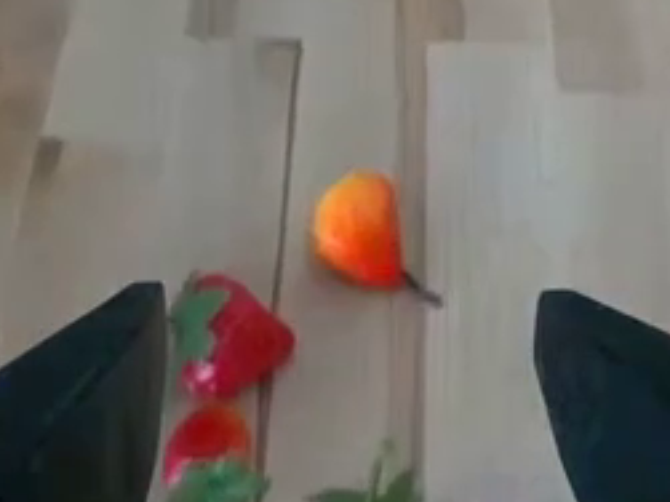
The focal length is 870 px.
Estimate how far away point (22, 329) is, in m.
0.262
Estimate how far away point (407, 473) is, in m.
0.221
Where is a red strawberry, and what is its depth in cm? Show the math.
Location: (233, 340)
Edges: (180, 300), (259, 380)
Size in pixels = √((259 - 180)² + (380 - 300)²) = 112 px
Physical size ≈ 3.1 cm
Distance = focal length · physical size / size in pixels = 870 · 3.1 / 112 = 24.1 cm
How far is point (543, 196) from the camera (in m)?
0.270
